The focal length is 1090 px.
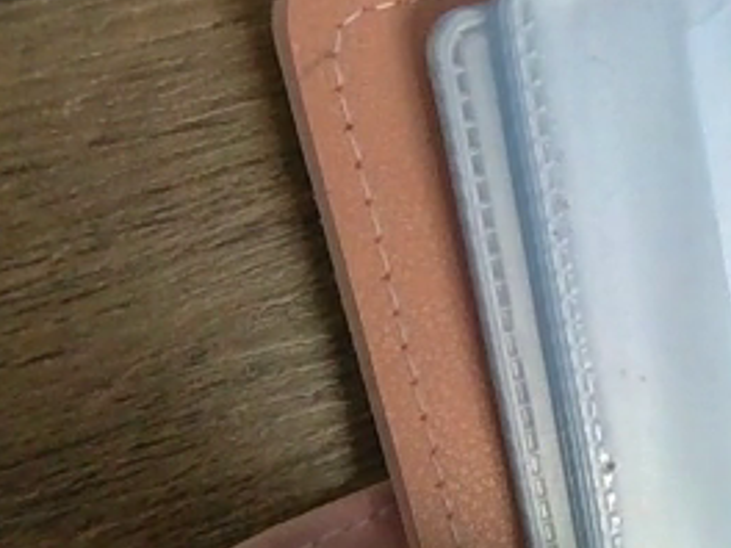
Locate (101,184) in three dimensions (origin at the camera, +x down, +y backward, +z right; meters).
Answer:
(-0.006, -0.082, -0.019)

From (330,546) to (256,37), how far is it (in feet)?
0.13

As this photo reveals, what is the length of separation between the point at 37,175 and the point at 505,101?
3.4cm

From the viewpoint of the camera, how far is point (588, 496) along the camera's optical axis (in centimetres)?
8.8

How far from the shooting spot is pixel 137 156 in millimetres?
83

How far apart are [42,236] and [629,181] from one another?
44 millimetres

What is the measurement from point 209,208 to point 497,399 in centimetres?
2.7

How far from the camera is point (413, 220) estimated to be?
0.279 feet

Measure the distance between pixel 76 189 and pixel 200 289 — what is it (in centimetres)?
1.1

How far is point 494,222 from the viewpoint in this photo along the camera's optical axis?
0.278 feet

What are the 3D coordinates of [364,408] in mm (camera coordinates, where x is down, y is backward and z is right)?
(11, -91, 0)

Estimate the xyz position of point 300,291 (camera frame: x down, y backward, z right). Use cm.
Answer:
(0.1, -8.8, -0.5)

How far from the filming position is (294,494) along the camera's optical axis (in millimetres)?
89

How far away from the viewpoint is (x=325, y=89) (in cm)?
8.3

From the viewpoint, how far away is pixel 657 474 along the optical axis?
0.09 meters

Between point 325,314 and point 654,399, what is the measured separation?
0.03 meters

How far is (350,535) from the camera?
0.09 m

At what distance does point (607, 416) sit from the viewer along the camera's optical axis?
0.09m
